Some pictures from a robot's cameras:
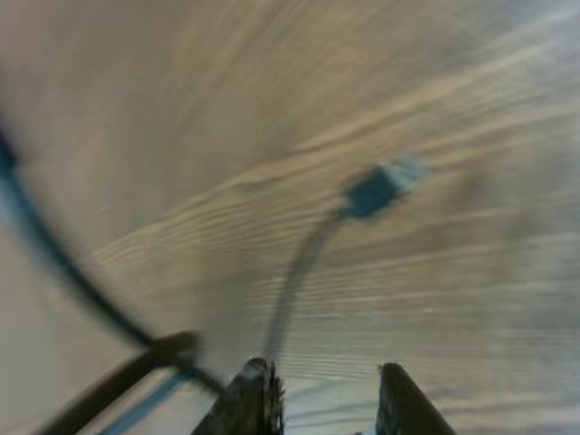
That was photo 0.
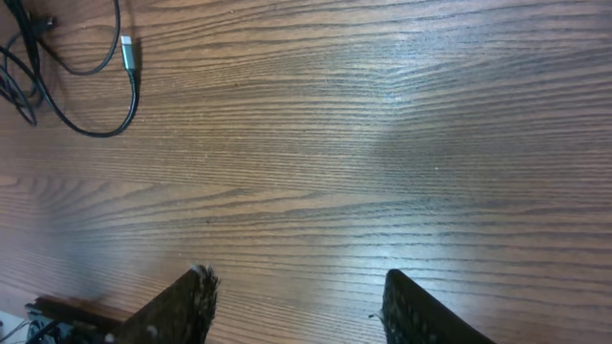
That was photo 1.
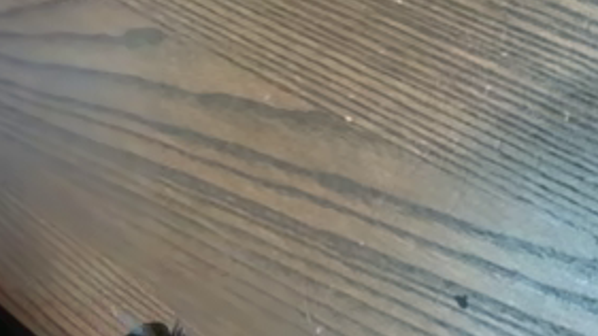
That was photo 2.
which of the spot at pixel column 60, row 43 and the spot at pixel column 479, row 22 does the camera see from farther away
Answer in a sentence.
The spot at pixel column 60, row 43 is deeper.
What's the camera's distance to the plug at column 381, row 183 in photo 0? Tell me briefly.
27.0 cm from the camera.
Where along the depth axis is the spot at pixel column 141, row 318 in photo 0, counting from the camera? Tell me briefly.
Depth: 59.3 cm.
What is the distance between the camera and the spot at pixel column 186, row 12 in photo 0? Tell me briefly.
38.3 cm from the camera.
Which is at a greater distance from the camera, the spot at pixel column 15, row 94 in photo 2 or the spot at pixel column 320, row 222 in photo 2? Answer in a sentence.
The spot at pixel column 15, row 94 in photo 2 is further.
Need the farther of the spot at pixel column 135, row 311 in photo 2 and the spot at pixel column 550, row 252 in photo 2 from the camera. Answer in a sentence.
The spot at pixel column 135, row 311 in photo 2 is the more distant one.
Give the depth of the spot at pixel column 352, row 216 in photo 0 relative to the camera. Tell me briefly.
Estimated at 29.3 cm.
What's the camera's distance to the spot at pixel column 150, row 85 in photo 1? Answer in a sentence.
The depth is 29.0 cm.
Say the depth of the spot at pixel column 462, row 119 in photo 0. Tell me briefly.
22.4 cm from the camera.
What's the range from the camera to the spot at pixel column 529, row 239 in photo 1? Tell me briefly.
20.5 cm, roughly.
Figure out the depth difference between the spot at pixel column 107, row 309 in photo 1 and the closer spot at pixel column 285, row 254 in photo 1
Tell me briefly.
Close to 14.7 cm.
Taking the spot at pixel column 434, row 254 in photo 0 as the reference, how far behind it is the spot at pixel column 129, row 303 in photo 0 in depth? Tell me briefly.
Roughly 35.8 cm.
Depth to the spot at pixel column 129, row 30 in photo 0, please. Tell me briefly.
46.1 cm, roughly.
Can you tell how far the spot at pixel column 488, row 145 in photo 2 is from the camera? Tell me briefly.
Depth: 17.9 cm.
